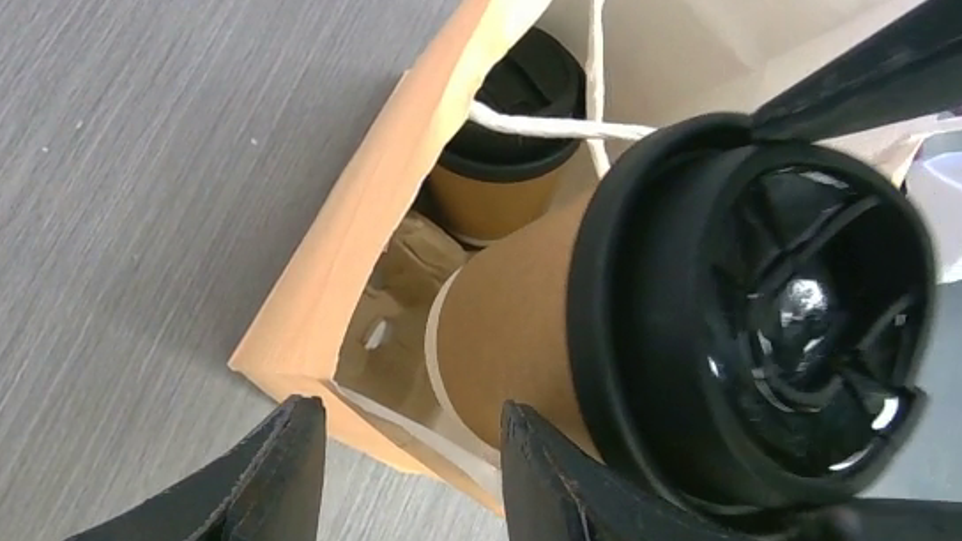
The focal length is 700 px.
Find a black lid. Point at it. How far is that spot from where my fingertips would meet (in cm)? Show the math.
Where the fingertips would meet: pixel (410, 410), depth ≈ 14.9 cm
Black lid: pixel (752, 281), depth ≈ 12.1 cm
Forward = object depth - fingertip depth = 12.1 - 14.9 = -2.8 cm
Right of the fingertips ≈ 6.1 cm
Down from the fingertips ≈ -2.6 cm
Straight-line distance = √(forward² + right² + down²) = √((-2.8)² + 6.1² + (-2.6)²) = 7.2 cm
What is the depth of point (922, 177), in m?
0.348
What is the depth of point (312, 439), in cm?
13.2
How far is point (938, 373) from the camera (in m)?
0.577
